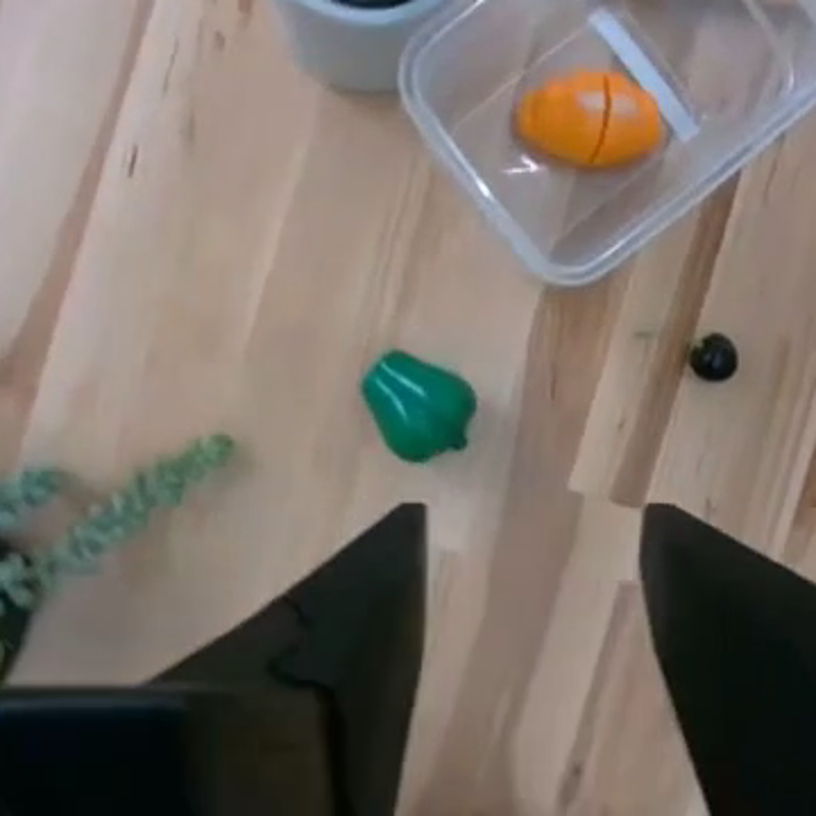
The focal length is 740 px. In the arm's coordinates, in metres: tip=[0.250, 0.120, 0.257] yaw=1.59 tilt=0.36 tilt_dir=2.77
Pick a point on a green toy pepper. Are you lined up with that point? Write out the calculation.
Green toy pepper: at (418, 395)
Spot straight below the gripper: (433, 446)
Error right in the picture ≈ -0.008 m
Error up in the picture ≈ 0.024 m
Picture right, in the arm's axes = (cos(yaw), sin(yaw)) = (cos(1.59), sin(1.59)) = (-0.019, 1.000)
Picture up, in the arm's axes = (-sin(yaw), cos(yaw)) = (-1.000, -0.019)
Move = error right × picture right + error up × picture up = -0.008 × (-0.019, 1.000) + 0.024 × (-1.000, -0.019) = (-0.024, -0.008) m
Target = tip + move = (0.250, 0.120) + (-0.024, -0.008) = (0.226, 0.112) m
Distance to move = √((-0.024)² + (-0.008)²) = 0.025 m
Lined up (within 0.02 m)? 0.025 ≥ 0.02, so no
